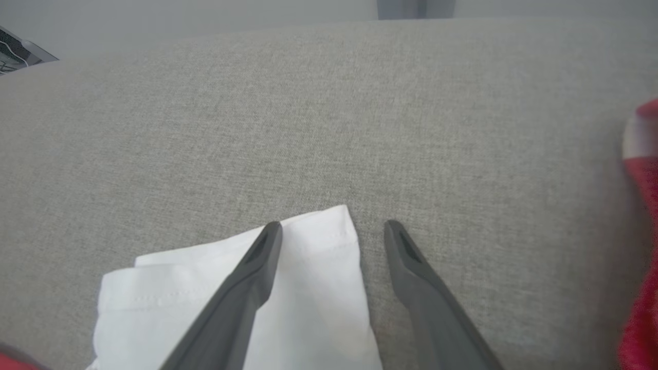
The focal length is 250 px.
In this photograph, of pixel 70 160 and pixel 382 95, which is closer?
pixel 382 95

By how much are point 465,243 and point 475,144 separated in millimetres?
49

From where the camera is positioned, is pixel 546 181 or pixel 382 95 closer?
pixel 546 181

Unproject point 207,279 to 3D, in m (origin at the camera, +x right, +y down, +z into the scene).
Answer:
(-0.057, 0.044, 0.119)

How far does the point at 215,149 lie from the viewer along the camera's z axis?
15.5cm

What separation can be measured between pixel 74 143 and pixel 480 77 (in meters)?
0.29

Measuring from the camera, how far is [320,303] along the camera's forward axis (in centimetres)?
10.7

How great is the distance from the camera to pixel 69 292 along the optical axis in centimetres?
13.9

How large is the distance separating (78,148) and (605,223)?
31.9 cm

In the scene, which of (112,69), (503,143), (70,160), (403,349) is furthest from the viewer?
(112,69)

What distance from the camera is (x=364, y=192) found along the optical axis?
0.12 metres

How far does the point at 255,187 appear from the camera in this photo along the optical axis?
13.7cm

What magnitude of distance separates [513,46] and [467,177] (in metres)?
0.09

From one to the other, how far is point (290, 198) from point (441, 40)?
0.14m

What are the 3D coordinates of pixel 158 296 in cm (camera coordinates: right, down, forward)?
(-7.9, 5.2, 11.7)

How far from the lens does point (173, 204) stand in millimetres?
145

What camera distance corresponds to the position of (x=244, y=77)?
17.8 cm

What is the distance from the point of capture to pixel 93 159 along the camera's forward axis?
17.8 cm

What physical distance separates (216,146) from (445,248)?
13.8 centimetres

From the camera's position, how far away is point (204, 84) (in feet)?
0.61

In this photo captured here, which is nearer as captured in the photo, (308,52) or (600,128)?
(600,128)

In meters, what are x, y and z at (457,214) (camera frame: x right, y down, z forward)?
(0.056, 0.013, 0.111)

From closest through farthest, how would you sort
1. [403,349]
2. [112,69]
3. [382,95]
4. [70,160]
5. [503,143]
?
[403,349] < [503,143] < [382,95] < [70,160] < [112,69]
